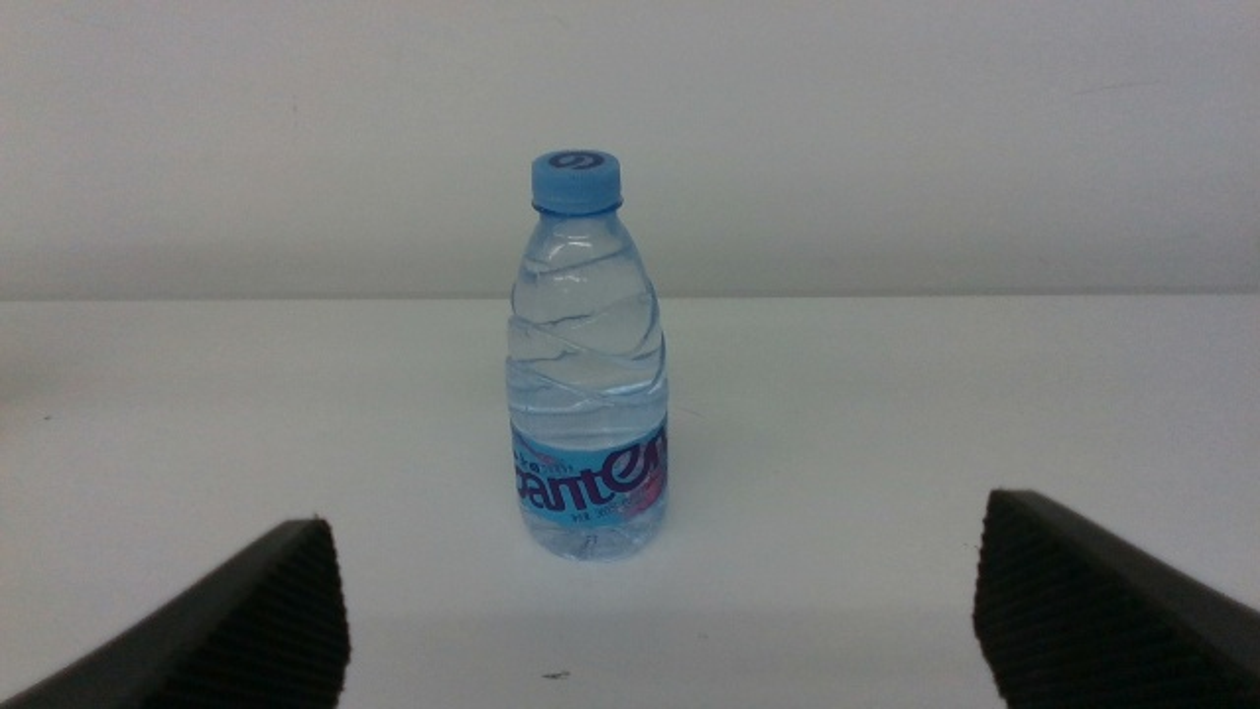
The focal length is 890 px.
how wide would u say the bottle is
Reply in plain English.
Roughly 6 cm.
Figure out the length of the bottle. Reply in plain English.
16 cm.
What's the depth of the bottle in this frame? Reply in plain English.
Roughly 32 cm from the viewpoint.
